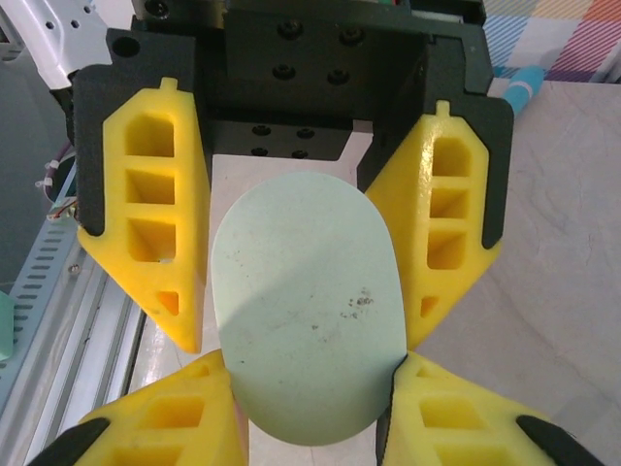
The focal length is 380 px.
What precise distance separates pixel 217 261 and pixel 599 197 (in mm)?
576

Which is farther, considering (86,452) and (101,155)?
(101,155)

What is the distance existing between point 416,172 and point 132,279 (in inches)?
2.94

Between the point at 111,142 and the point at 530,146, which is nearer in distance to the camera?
the point at 111,142

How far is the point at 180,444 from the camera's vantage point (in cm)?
5.8

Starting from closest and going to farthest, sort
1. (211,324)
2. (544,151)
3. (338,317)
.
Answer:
(338,317), (211,324), (544,151)

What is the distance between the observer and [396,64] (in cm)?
10.8

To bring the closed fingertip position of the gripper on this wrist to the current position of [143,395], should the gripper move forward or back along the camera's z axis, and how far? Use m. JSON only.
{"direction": "back", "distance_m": 0.022}

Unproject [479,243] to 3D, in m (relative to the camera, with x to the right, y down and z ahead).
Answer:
(0.046, 0.002, 0.100)

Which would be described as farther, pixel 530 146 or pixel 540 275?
pixel 530 146

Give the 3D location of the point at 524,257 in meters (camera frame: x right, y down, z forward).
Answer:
(0.247, 0.026, 0.428)

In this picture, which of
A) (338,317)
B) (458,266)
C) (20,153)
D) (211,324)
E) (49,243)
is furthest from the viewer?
(20,153)

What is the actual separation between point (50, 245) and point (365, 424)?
1.426 feet

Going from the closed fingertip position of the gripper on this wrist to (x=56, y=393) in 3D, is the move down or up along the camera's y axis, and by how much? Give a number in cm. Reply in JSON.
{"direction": "down", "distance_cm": 9.9}

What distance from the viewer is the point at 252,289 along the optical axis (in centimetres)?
7.8

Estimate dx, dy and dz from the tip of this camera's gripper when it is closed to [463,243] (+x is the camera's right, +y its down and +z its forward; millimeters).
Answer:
(40, -33, 7)

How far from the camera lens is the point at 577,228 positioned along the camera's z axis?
0.458m

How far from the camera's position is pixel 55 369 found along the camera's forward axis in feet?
1.077

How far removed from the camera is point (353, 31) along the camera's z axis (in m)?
0.098

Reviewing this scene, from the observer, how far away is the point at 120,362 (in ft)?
1.103

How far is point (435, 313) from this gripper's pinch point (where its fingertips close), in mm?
36

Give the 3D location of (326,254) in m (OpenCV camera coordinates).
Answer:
(0.004, 0.004, 0.078)

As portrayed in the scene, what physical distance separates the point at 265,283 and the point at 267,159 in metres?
0.432

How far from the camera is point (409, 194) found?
0.334 feet

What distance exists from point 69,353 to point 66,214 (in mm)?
157

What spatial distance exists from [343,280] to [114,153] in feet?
0.191

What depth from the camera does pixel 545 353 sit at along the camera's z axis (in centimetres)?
36.3
